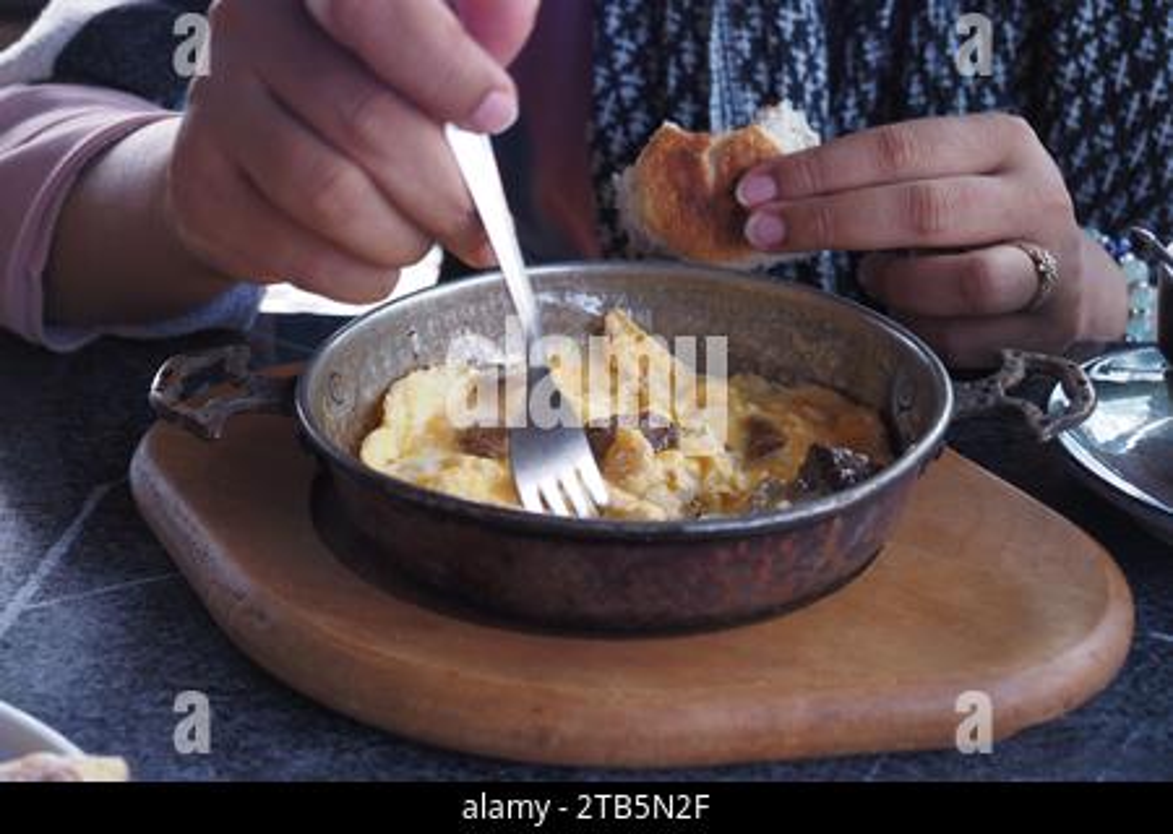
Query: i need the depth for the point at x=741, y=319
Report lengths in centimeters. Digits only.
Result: 66.1
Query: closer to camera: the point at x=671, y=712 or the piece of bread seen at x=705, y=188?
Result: point at x=671, y=712
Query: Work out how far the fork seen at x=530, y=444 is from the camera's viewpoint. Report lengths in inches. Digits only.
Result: 23.3
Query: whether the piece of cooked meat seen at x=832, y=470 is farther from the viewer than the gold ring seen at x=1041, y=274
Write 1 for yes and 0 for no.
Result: 0
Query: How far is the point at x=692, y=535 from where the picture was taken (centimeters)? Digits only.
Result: 52.0
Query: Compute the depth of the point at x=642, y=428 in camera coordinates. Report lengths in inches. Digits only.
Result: 24.0
